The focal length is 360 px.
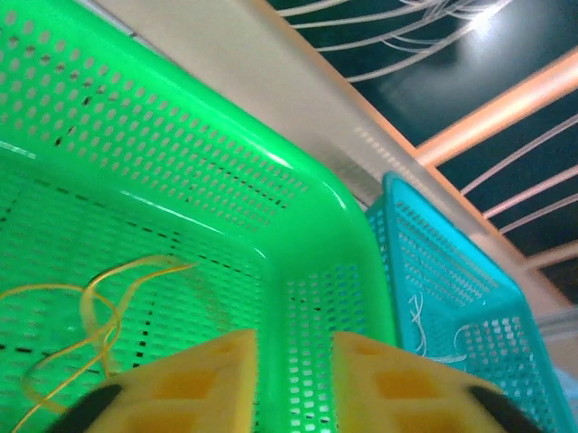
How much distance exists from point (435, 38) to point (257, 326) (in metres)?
0.314

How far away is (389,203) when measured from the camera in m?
0.330

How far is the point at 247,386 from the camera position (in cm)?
7.9

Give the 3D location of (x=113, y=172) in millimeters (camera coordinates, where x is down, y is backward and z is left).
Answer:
(-32, -244, 120)

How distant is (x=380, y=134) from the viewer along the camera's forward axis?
1.411ft

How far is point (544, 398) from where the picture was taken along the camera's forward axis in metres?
0.444

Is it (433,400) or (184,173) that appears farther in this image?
(184,173)

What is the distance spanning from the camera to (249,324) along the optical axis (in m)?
0.287

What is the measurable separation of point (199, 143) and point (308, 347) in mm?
173

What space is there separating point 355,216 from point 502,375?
36.9 cm

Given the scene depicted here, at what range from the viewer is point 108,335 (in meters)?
0.210

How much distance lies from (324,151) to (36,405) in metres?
0.373

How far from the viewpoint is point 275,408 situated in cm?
26.2

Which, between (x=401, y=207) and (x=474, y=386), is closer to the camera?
(x=474, y=386)

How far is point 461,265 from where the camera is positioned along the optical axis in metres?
0.474

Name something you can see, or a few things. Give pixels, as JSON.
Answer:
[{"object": "yellow cable", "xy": [89, 307]}]

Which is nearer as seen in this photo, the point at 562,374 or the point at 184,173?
the point at 184,173

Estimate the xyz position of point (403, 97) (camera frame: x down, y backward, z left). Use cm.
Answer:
(-13.3, -39.2, -12.8)
